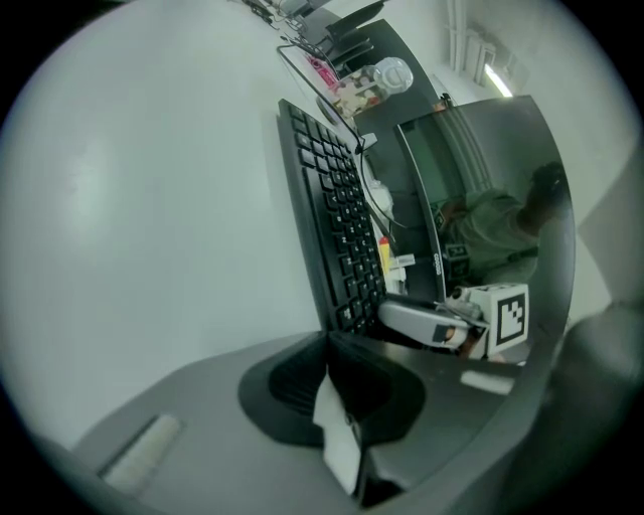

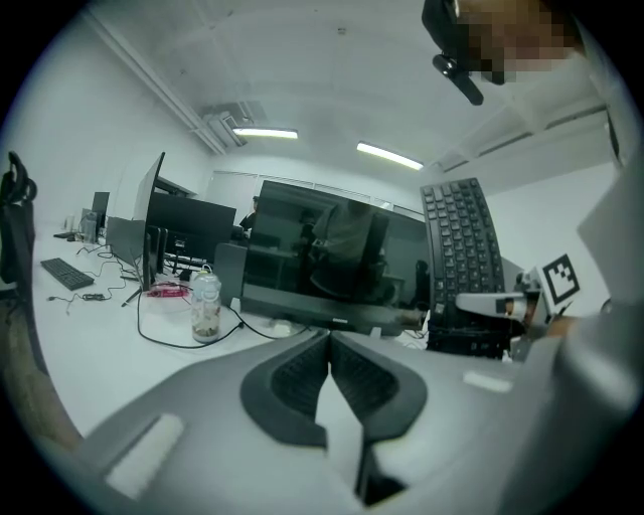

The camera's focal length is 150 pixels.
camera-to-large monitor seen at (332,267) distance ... 0.416 m
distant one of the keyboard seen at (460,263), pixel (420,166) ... pixel (420,166)
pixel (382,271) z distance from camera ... 0.426 m
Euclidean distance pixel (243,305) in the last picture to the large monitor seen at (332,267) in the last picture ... 0.383 m
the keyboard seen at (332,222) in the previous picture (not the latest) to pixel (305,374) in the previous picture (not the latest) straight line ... 0.111 m
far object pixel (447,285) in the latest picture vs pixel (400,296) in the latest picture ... pixel (400,296) in the latest picture
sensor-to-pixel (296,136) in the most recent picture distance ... 2.142 m
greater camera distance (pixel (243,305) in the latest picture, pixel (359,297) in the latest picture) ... pixel (243,305) in the latest picture
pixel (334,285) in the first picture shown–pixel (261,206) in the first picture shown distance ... 0.075 m
